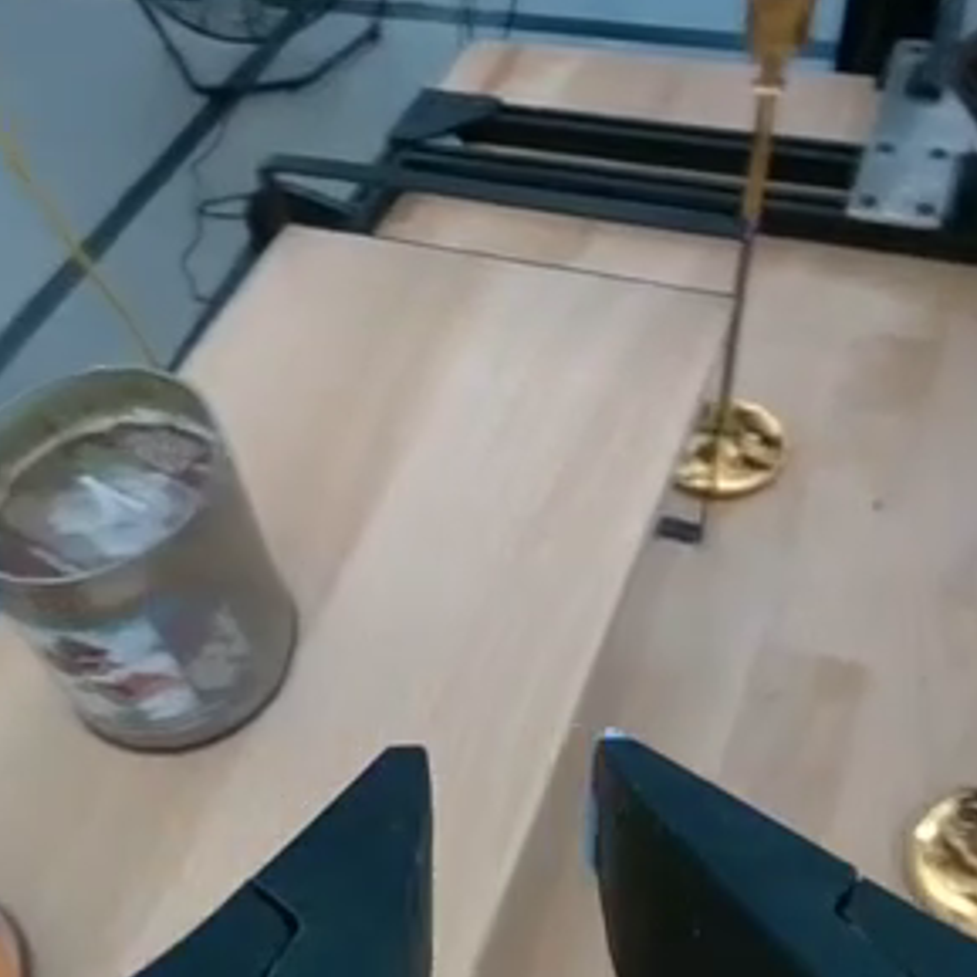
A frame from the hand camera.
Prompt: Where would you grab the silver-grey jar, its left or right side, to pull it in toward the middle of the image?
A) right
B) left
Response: A

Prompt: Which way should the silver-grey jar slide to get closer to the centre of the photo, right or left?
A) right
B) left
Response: A

